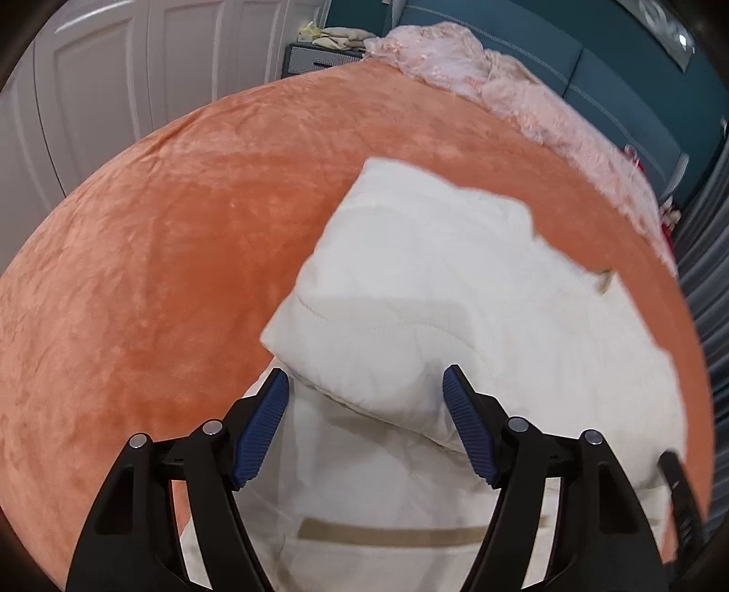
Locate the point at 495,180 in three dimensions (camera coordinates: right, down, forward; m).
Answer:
(0.207, -0.181, 0.383)

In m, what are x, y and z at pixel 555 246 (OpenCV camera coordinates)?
(0.269, -0.068, 0.325)

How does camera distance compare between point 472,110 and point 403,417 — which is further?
point 472,110

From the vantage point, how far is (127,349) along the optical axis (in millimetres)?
126

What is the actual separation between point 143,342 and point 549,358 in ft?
0.907

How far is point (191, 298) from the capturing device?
158 millimetres

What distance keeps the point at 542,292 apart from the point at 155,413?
29.5cm

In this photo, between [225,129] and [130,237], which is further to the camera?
[225,129]

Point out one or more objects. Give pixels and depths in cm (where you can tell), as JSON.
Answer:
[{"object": "jacket", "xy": [456, 283]}, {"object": "orange bedspread", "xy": [160, 273], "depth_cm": 15.9}]

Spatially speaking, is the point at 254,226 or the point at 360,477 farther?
the point at 254,226

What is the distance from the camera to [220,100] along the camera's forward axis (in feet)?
1.075

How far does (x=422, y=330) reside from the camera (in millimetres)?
140

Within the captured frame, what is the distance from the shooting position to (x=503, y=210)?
263 millimetres

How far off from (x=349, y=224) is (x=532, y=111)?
3.408 ft

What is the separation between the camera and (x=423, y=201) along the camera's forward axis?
207 millimetres

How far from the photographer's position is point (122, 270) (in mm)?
150

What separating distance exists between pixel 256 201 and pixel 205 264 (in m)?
0.076

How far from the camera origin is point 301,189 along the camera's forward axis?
242 mm
